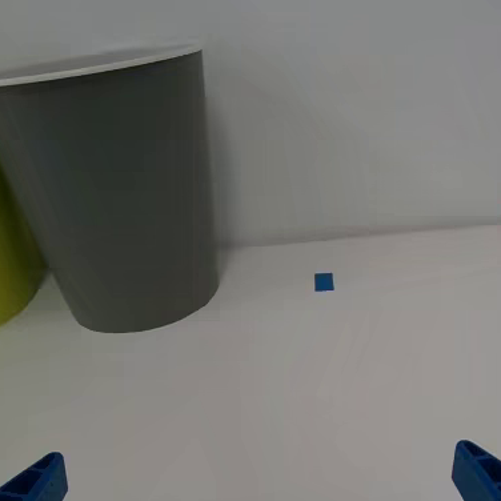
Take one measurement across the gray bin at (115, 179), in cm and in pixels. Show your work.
Physical size ≈ 28.2 cm
Opposite edges: (77, 60), (124, 331)
Size in pixels = √((124 − 77)² + (331 − 60)²) = 275 px
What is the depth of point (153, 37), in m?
0.522
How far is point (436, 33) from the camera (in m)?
0.507
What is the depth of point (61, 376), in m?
0.449
